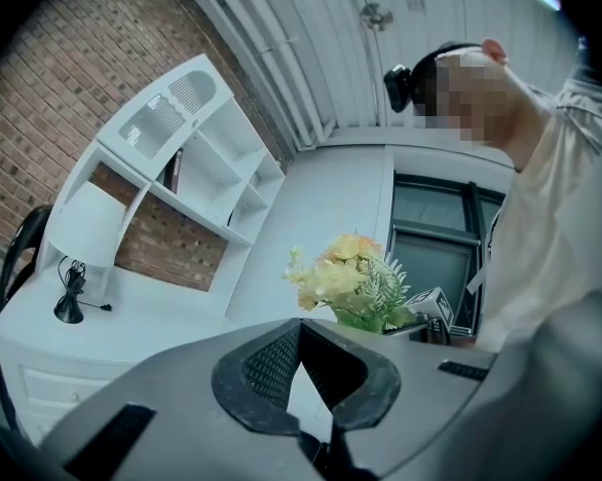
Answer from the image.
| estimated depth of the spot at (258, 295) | 122 cm. |
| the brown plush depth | Brown plush not found. |
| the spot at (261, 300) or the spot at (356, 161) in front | The spot at (261, 300). |
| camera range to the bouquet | 15 cm. |
